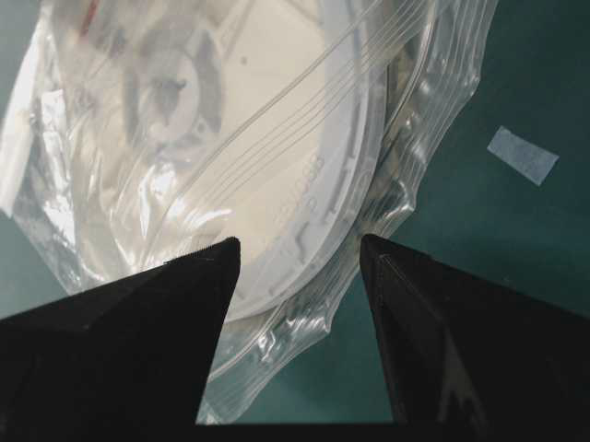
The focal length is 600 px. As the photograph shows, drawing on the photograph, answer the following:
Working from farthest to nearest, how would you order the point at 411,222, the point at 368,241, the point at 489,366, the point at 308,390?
the point at 308,390, the point at 411,222, the point at 368,241, the point at 489,366

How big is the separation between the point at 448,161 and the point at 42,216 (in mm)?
211

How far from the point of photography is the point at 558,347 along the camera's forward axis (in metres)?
0.078

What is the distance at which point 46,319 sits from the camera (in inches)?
3.65

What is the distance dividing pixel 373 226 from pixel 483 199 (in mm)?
35

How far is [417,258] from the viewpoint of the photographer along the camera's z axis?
0.124 meters

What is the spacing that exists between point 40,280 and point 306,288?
170mm

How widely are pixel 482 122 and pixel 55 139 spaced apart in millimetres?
202

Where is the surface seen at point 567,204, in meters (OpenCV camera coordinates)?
(0.070, -0.006, 0.153)

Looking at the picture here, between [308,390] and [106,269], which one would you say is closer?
[308,390]

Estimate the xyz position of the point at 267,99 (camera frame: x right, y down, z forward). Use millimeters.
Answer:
(-8, -44, 202)

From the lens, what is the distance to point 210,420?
240 mm

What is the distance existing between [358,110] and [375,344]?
0.073 metres

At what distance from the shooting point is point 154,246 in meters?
0.248

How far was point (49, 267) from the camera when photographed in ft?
0.990

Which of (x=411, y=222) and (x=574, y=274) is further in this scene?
(x=411, y=222)

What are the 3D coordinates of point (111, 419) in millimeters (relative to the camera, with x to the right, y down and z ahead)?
(-26, 27, 86)

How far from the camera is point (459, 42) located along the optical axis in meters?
0.164

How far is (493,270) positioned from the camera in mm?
165

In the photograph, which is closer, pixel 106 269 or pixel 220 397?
pixel 220 397

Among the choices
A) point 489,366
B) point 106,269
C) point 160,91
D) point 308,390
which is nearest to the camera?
point 489,366

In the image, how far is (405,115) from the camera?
0.575ft

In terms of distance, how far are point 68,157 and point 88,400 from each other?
0.219m
